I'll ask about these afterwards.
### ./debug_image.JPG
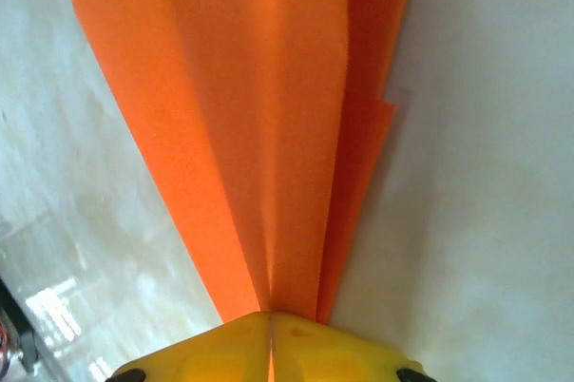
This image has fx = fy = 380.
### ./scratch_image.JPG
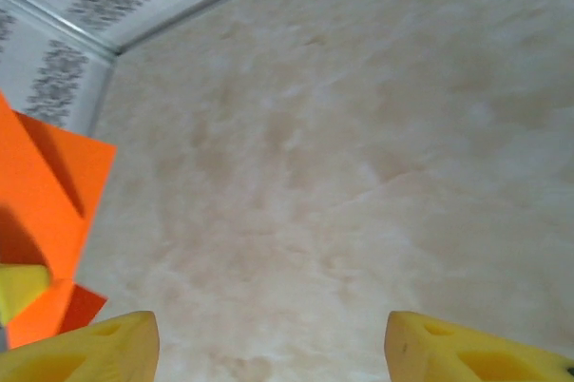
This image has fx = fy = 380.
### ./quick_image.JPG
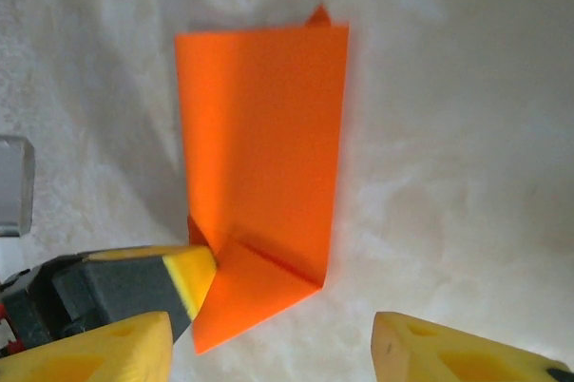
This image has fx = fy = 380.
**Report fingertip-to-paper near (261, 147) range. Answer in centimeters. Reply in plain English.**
Straight-line range from the fingertips to the paper near (261, 147): 9.2 cm.

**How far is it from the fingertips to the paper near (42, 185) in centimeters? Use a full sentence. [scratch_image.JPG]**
From the fingertips, the distance to the paper near (42, 185) comes to 21.2 cm.

